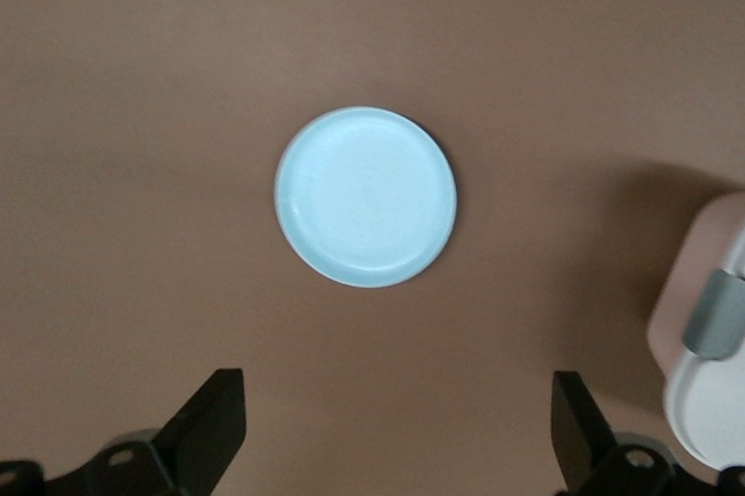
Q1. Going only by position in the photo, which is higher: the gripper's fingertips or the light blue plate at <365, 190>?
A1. The light blue plate at <365, 190>.

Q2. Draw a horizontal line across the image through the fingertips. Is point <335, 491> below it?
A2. Yes.

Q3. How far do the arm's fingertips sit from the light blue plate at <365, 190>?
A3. Roughly 15.5 in.

